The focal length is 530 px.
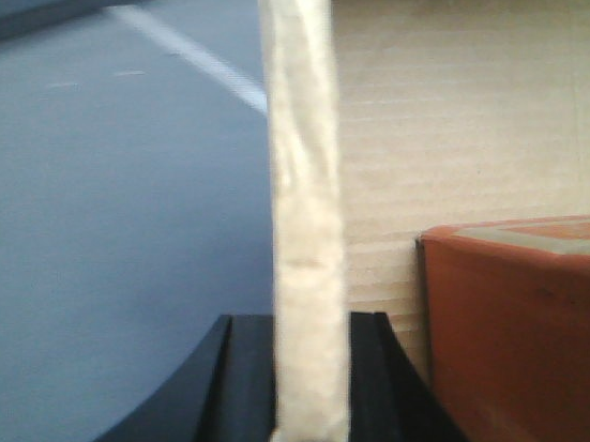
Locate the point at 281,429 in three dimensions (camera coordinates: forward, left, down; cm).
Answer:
(7.8, 0.2, 3.0)

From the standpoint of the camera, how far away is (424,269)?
24.5 centimetres

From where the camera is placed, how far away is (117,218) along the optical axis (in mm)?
581

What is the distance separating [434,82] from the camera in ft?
0.825

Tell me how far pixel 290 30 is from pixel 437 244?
165 mm

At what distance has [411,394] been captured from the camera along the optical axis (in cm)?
8.5

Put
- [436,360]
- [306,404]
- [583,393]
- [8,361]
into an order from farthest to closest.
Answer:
[8,361]
[436,360]
[583,393]
[306,404]

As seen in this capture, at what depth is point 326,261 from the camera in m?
0.081

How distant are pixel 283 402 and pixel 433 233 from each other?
0.171 m

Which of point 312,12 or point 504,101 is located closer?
point 312,12

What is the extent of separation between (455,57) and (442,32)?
0.013 metres

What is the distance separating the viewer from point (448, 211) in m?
0.253

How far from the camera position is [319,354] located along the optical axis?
3.12 inches

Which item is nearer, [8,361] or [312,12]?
[312,12]

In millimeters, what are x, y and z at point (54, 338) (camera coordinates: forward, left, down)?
(485, 216, 105)

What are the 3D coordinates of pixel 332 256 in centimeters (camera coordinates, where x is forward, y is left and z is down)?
(8.1, -0.6, 0.5)

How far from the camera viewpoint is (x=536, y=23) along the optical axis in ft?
0.848

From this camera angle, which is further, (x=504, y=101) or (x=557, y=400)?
(x=504, y=101)

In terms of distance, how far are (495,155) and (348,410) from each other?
0.681 ft

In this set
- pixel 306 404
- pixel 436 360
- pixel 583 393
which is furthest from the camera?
pixel 436 360

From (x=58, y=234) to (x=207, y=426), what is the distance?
0.536 metres

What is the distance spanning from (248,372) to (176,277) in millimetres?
464

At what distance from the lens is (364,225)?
0.805 feet
